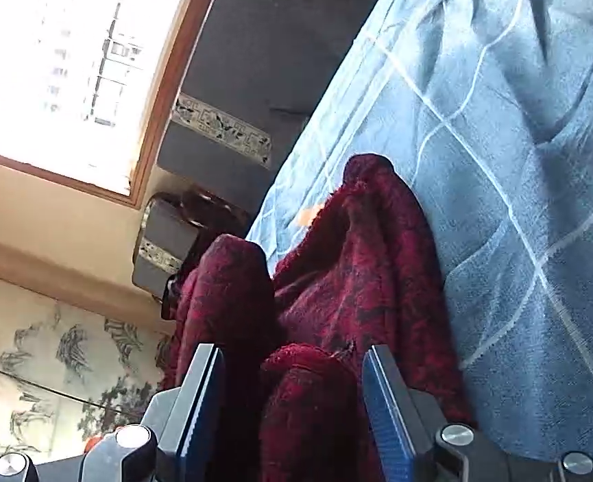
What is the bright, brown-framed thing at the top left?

It is a window.

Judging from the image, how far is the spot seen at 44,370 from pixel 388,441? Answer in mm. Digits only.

2356

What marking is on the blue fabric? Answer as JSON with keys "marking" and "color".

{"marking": "lines", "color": "white"}

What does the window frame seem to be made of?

Brown wood

